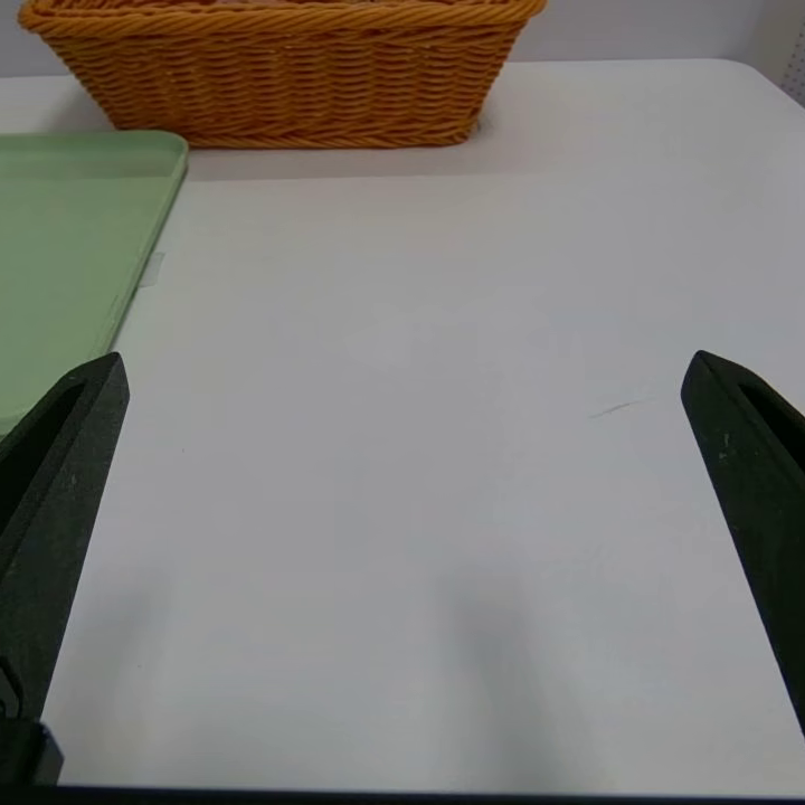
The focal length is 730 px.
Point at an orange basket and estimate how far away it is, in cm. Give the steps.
Pixel: (247, 74)
Opposite edges: (74, 73), (496, 73)
Size in the image = 496 − 74 = 422 px
Actual size ≈ 24.5 cm
Distance from the camera = focal length × actual size ÷ size in the image = 730 × 24.5 ÷ 422 = 42.4 cm
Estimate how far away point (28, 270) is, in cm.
35.7
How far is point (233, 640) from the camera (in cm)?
20.6
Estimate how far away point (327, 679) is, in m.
0.196
